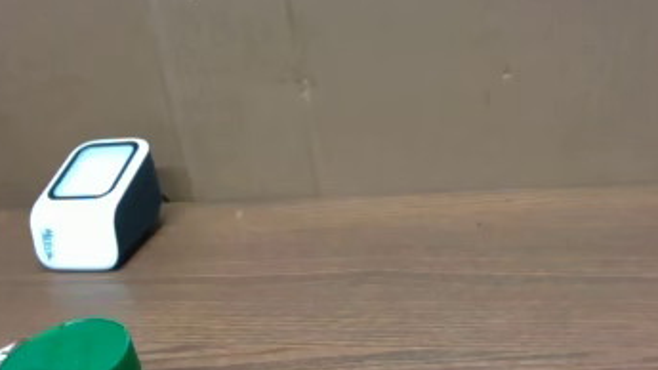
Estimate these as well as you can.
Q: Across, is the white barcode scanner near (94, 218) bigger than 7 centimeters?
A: Yes
